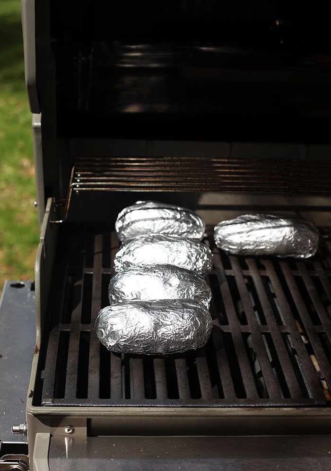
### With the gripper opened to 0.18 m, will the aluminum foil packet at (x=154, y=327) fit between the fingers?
yes

